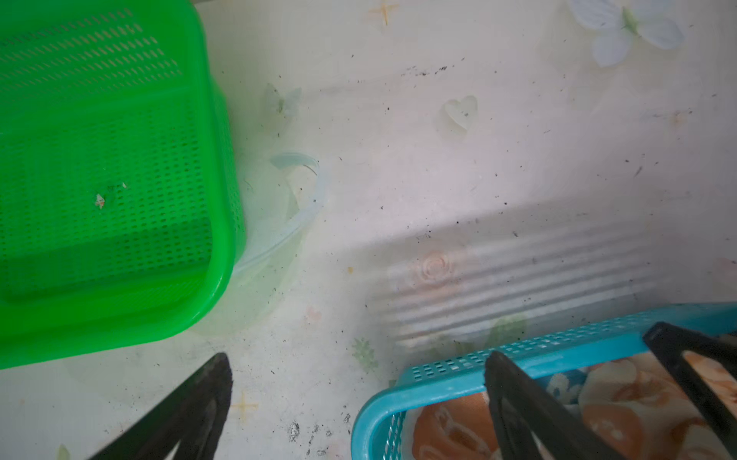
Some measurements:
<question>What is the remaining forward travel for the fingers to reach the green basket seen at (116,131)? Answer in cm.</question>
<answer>Around 24.6 centimetres</answer>
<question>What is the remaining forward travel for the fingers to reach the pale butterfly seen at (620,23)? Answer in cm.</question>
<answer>Around 25.7 centimetres</answer>
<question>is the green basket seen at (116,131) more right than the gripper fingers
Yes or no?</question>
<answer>No</answer>
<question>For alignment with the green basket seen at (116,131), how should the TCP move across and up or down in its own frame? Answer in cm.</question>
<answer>27.1 centimetres to the left, 4.2 centimetres up</answer>
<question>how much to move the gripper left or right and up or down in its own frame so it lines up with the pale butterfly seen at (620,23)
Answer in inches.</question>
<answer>10.7 inches to the right, 5.5 inches up</answer>
